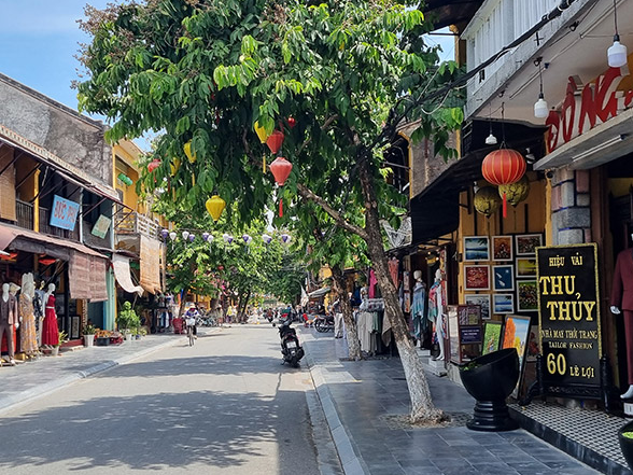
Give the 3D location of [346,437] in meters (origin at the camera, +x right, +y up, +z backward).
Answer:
(0.36, -2.43, -8.31)

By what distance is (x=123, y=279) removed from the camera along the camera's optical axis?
91.3ft

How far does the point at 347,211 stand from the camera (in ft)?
41.2

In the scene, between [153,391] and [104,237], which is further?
[104,237]

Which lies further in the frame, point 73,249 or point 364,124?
point 73,249

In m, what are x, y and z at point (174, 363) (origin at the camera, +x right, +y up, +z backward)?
(-4.03, -3.58, -19.49)

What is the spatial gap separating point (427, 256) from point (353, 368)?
379 cm

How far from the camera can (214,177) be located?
8.06m

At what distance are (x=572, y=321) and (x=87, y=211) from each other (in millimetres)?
19765

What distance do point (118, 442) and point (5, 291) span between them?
10.5 meters

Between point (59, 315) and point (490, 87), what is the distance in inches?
761

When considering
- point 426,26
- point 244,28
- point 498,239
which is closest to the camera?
point 244,28

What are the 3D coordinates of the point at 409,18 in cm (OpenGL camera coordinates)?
(108, 254, -810)

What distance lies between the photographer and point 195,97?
7.75 m

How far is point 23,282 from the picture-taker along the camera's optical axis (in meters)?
18.4

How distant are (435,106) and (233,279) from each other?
41.2m

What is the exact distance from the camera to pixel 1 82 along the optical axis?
26.0m

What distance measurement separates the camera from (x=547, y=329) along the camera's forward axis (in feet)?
29.6

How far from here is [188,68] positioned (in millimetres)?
7847

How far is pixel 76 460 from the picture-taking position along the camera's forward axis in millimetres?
7419

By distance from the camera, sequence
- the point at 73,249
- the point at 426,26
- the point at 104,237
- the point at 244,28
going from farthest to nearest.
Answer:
the point at 104,237 → the point at 73,249 → the point at 426,26 → the point at 244,28

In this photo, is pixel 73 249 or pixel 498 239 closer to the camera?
pixel 498 239

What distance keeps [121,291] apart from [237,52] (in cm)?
2617
